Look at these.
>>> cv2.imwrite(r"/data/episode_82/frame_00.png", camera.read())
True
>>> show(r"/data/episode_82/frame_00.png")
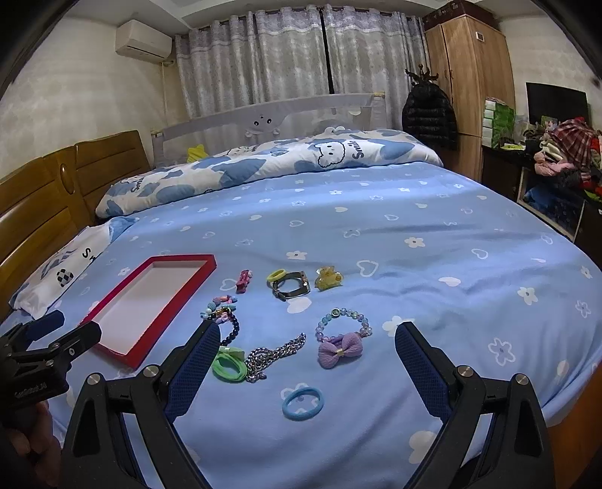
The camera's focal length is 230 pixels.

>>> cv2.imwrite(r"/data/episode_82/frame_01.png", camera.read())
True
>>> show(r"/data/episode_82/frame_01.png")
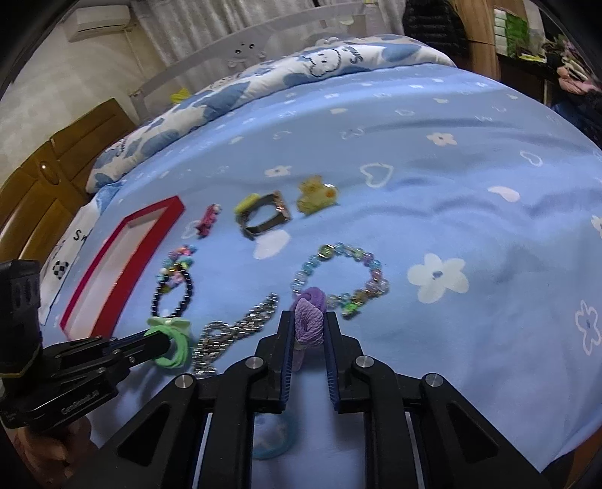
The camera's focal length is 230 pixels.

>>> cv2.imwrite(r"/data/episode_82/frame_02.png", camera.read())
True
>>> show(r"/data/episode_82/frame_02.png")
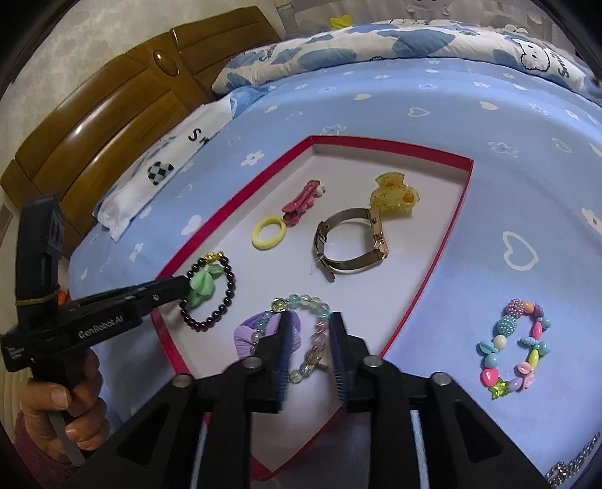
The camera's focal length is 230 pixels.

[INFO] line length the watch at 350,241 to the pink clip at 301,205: 6.7 cm
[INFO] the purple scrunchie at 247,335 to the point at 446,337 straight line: 12.9 cm
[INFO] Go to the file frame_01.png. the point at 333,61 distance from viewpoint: 71.0 cm
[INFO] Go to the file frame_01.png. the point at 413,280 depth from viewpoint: 14.4 cm
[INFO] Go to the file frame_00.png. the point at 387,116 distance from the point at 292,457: 197.7 cm
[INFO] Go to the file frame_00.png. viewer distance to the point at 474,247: 39.0 cm
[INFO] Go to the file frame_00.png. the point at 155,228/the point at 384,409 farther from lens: The point at 155,228
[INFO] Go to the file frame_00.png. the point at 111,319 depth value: 33.2 cm
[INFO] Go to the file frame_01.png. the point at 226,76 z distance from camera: 115.4 cm
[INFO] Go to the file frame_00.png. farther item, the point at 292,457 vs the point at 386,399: The point at 386,399
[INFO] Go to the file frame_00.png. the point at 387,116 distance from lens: 149.4 cm
